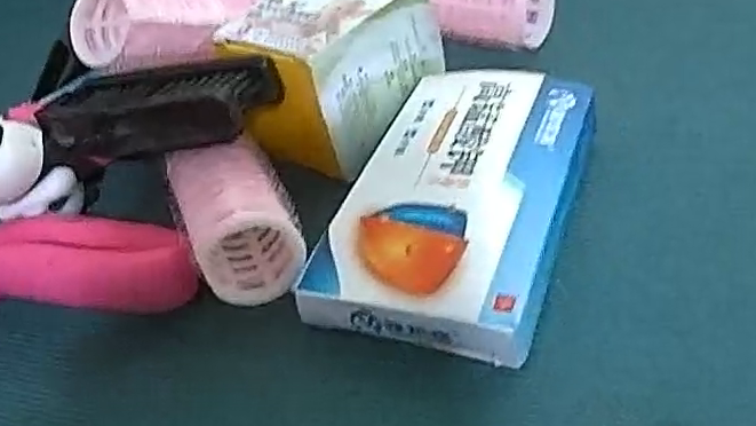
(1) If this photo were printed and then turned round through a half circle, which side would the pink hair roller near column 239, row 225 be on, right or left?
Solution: right
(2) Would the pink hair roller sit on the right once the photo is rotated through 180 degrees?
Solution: yes
